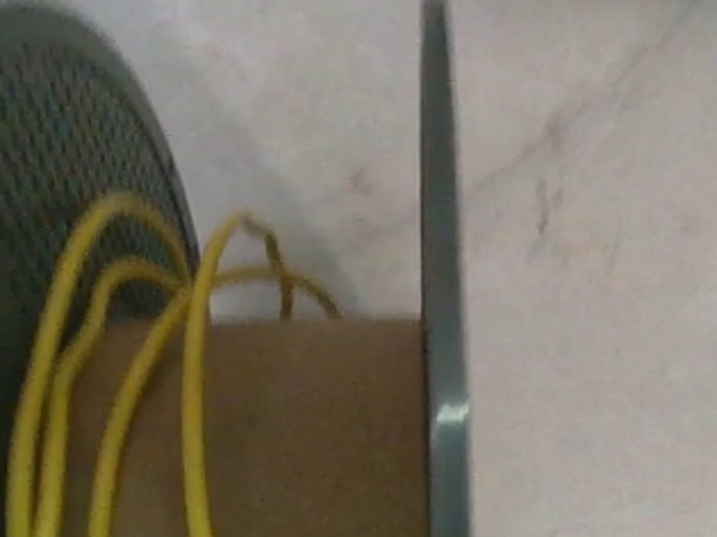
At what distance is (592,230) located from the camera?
0.895ft

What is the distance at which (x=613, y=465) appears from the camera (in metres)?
0.263

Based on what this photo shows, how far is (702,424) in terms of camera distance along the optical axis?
0.262 metres

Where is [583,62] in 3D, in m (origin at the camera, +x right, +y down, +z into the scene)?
(0.071, -0.065, 0.281)

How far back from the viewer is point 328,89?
0.285 metres

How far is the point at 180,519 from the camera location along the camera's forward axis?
12.6 centimetres

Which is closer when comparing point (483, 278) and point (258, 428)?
point (258, 428)

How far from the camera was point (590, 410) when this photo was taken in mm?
265

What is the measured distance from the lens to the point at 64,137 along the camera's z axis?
0.154 m

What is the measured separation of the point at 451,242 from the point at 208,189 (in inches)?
8.11

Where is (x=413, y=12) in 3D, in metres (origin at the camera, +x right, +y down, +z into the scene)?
(0.018, -0.081, 0.286)

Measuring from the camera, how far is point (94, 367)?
140 mm

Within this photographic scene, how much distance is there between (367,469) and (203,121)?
182mm

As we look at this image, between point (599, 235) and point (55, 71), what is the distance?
0.173 m

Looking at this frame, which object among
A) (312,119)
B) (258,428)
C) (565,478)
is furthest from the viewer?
(312,119)

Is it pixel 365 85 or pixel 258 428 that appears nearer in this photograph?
pixel 258 428

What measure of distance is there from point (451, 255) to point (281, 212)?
0.651 ft

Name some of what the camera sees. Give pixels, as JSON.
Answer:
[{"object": "yellow-green cable", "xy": [114, 433]}]
